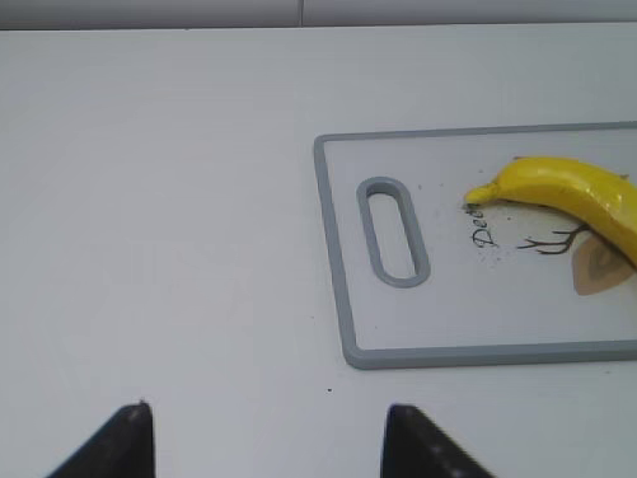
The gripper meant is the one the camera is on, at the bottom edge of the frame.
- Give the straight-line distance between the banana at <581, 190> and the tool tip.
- It measures 40.2 centimeters.
